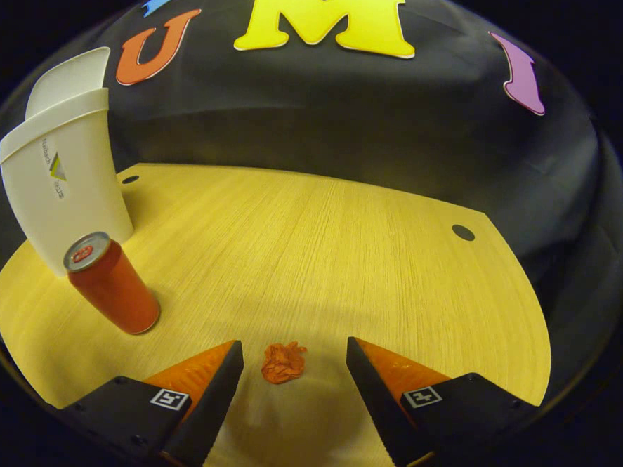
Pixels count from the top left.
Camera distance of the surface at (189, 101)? Roughly 394 mm from the viewpoint.
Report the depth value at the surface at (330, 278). That's 266 mm.
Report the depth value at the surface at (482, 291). I'd say 254 mm.
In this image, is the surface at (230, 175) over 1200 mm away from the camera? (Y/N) N
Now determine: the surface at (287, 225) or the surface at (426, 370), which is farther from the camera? My answer is the surface at (287, 225).
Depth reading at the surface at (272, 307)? The surface at (272, 307) sits about 224 mm away.
